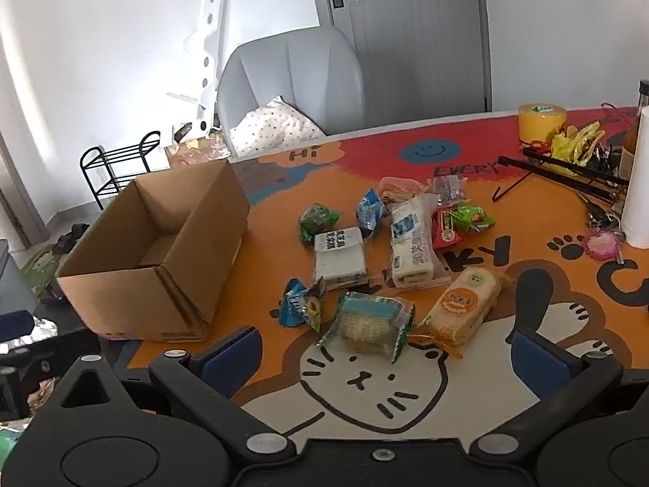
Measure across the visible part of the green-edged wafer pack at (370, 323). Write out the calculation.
True span ≈ 6.4 cm
Edges: (336, 315), (407, 333)
Apparent span = √((407 - 336)² + (333 - 315)²) = 73 px
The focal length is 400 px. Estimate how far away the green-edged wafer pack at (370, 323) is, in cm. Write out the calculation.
Depth = focal length · true span / apparent span = 400 · 6.4 / 73 = 35.1 cm
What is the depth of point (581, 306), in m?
0.33
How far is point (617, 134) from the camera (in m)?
0.60
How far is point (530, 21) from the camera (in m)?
1.35
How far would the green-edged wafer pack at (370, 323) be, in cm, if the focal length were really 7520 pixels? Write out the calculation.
Depth = focal length · true span / apparent span = 7520 · 6.4 / 73 = 659.3 cm
